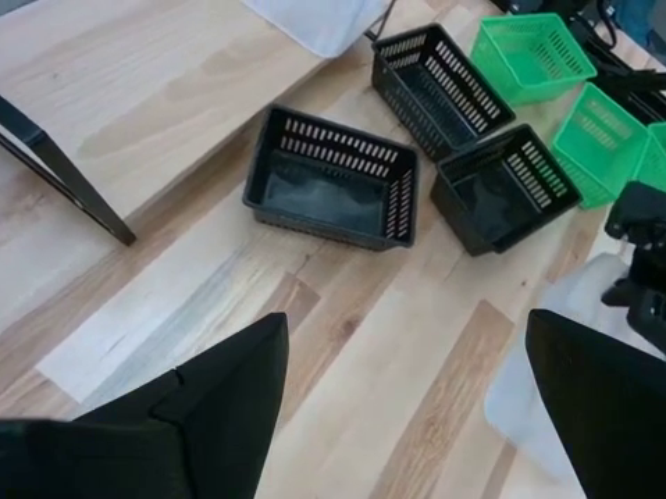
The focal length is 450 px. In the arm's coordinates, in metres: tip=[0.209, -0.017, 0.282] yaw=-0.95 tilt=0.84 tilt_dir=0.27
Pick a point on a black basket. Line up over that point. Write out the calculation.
Black basket: pixel (331, 181)
Going straight down, the gripper lands at: (248, 418)
Gap right in the image ≈ 0.061 m
Gap up in the image ≈ 0.238 m
Image right, in the arm's axes = (cos(yaw), sin(yaw)) = (cos(-0.95), sin(-0.95)) = (0.582, -0.813)
Image up, in the arm's axes = (-sin(yaw), cos(yaw)) = (0.813, 0.582)
Move = gap right · image right + gap up · image up = 0.061 · (0.582, -0.813) + 0.238 · (0.813, 0.582) = (0.229, 0.089) m
Goal = tip + move = (0.209, -0.017) + (0.229, 0.089) = (0.438, 0.072) m
Distance to move = √(0.229² + 0.089²) = 0.246 m
Already lined up (within 0.02 m)? 0.246 ≥ 0.02, so no
